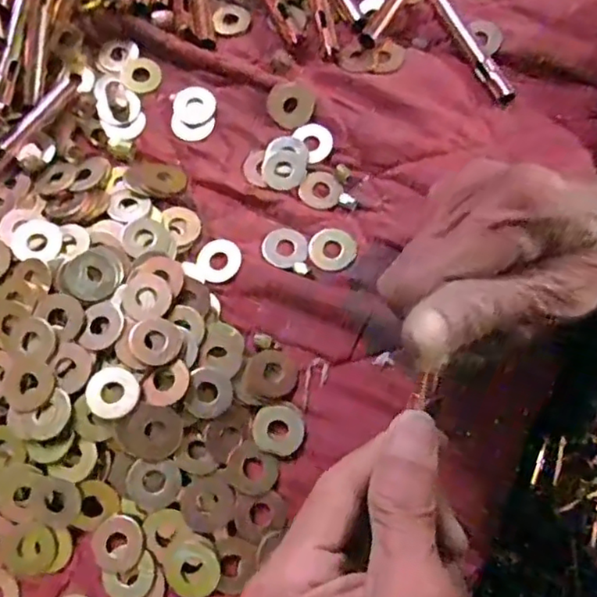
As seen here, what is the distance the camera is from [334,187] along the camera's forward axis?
34.8cm

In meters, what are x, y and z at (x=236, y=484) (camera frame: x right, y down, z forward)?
(-0.029, 0.088, 0.281)

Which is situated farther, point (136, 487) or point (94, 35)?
point (94, 35)

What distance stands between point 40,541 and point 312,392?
0.146m

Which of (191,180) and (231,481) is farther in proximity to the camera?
(191,180)

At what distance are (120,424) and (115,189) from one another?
13.5 cm

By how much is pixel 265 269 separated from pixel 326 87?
120mm

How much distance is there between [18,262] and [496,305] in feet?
0.762

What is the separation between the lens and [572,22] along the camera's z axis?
1.324 feet

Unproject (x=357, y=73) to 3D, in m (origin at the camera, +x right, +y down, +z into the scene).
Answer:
(0.035, -0.134, 0.372)

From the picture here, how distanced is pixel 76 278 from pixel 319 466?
0.150 m

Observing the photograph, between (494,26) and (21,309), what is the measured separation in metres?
0.328

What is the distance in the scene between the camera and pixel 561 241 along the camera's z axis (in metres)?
0.219

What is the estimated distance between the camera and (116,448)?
274mm

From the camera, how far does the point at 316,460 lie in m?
0.290

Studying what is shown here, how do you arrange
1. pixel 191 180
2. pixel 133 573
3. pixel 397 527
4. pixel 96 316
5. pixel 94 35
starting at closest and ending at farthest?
1. pixel 397 527
2. pixel 133 573
3. pixel 96 316
4. pixel 191 180
5. pixel 94 35

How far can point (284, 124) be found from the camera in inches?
14.26

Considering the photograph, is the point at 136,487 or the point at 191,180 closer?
the point at 136,487

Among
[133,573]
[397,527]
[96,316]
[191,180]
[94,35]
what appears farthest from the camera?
[94,35]

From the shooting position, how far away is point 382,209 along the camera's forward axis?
346 mm

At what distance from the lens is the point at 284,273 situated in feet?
1.068

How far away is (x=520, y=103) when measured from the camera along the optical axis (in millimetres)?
372

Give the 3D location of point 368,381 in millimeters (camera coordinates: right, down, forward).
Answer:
(35, 42, 306)
